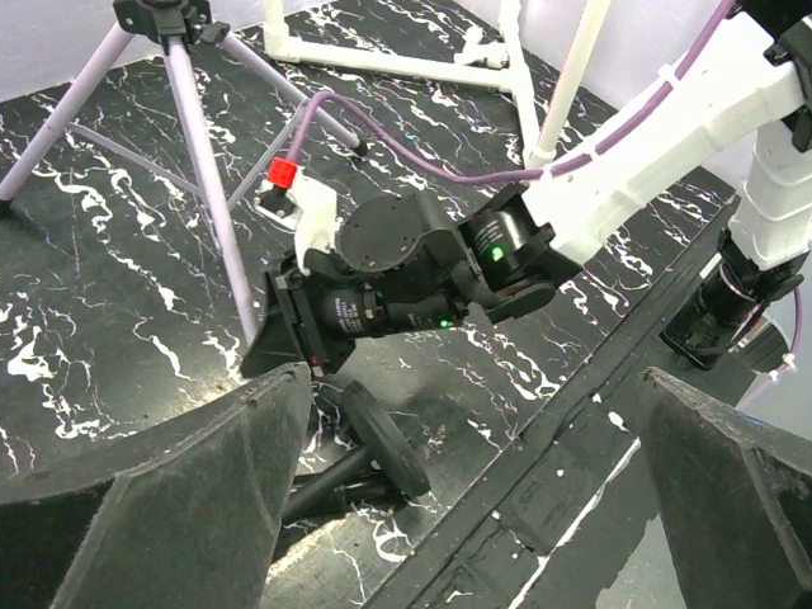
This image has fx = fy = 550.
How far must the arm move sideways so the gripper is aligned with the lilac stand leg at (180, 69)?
Left by 21.2 cm
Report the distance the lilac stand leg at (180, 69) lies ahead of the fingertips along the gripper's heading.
30.1 cm
